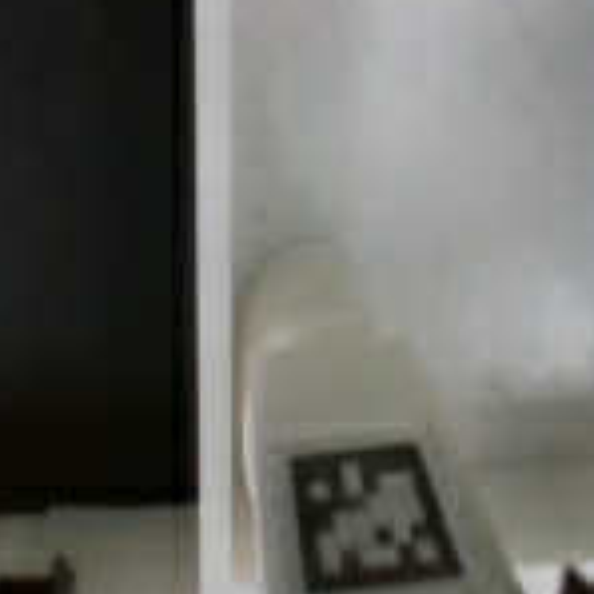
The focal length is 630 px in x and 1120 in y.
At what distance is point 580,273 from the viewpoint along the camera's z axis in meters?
0.16

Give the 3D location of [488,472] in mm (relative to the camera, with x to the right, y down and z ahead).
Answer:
(48, 25, 161)

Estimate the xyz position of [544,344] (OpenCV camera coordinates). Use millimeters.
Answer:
(61, 7, 159)

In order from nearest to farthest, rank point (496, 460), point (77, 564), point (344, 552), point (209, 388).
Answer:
point (344, 552) < point (209, 388) < point (77, 564) < point (496, 460)

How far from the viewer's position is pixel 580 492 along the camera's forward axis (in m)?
0.16

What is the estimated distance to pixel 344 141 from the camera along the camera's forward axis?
14.2cm

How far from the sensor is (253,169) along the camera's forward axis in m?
0.14

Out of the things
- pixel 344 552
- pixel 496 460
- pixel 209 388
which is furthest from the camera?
pixel 496 460

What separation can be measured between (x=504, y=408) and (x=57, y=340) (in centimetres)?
11.0

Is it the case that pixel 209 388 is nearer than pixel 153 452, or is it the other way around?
pixel 209 388

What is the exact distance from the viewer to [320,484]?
0.09 meters

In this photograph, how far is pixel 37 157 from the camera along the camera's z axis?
0.448 ft

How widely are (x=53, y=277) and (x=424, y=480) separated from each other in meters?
0.09

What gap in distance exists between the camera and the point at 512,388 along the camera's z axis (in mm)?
160

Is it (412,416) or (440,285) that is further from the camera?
(440,285)

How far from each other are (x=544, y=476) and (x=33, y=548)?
125 millimetres

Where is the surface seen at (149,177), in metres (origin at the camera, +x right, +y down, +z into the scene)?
(-0.033, -0.015, 0.141)

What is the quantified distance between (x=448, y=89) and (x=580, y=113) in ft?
0.10

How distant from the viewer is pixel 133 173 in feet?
0.46

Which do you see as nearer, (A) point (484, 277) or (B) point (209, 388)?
(B) point (209, 388)

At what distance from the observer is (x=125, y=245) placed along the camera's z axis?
14.3 cm

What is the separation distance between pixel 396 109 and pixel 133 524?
84mm

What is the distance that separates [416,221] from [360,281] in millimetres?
15
